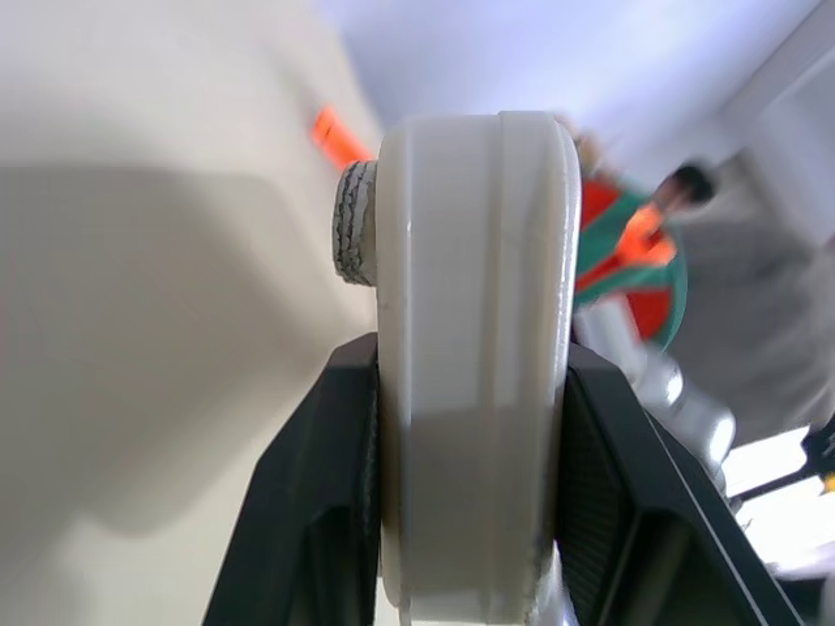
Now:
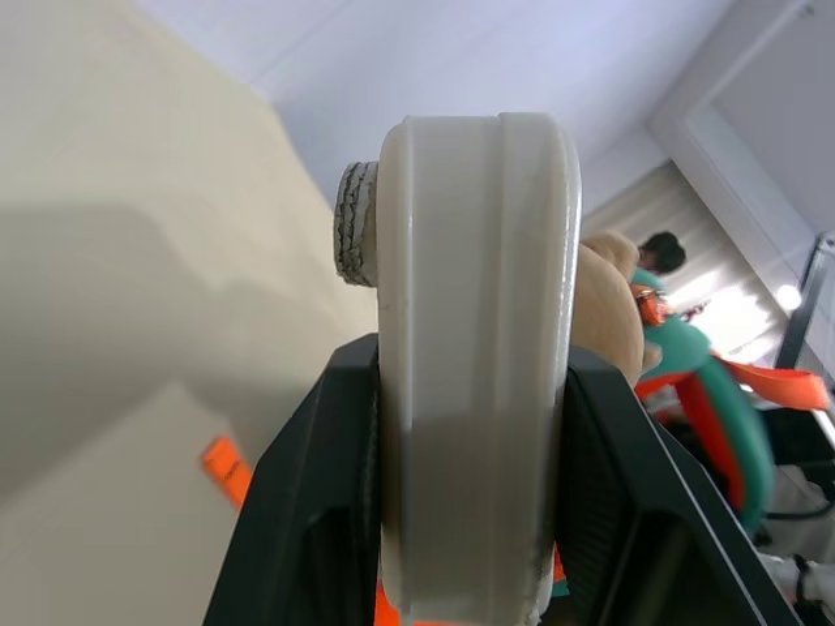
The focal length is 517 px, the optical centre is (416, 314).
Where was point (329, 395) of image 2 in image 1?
on the gripper
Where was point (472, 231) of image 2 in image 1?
moved
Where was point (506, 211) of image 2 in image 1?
moved
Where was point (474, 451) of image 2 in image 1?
moved
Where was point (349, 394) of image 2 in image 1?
on the gripper
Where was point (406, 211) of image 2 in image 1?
moved
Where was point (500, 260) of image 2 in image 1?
moved
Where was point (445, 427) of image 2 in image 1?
moved
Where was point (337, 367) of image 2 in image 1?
on the gripper
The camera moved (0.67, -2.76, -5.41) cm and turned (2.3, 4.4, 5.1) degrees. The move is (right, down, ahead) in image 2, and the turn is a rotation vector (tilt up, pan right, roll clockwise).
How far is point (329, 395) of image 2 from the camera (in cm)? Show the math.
Match in image 1: it moves with the camera, so can't triangulate
Depth ≈ 6.9 cm
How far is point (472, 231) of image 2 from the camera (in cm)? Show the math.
Match in image 1: it moved, so can't triangulate
Depth ≈ 7.0 cm
